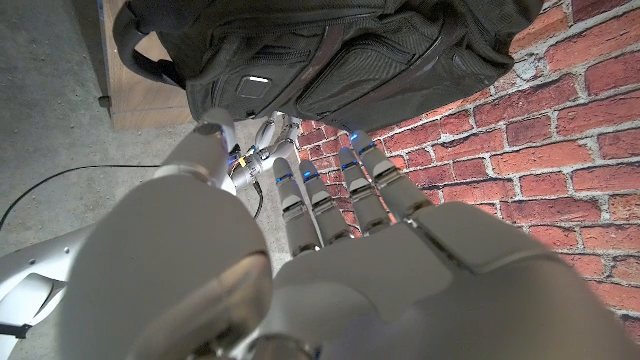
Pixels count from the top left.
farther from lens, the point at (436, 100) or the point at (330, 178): the point at (330, 178)
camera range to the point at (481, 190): 27 in
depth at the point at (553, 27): 19 in
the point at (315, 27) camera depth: 7 in
